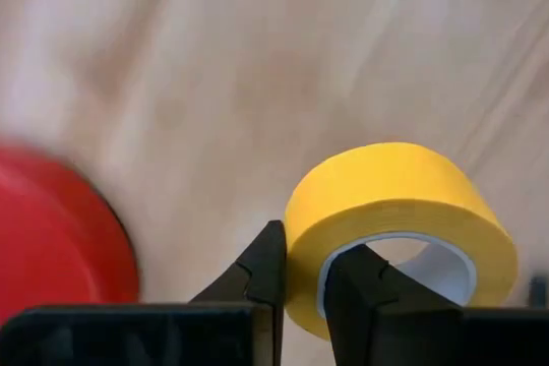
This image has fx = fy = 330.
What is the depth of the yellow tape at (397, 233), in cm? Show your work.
True size ≈ 5.1 cm
Edges: (287, 253), (493, 213)
Size in the image = √((493 − 287)² + (253 − 213)²) = 210 px
Distance from the camera = focal length × true size ÷ size in the image = 330 × 5.1 ÷ 210 = 8.0 cm
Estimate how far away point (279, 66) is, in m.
0.150
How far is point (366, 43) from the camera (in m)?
0.143
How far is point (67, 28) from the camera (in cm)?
15.9
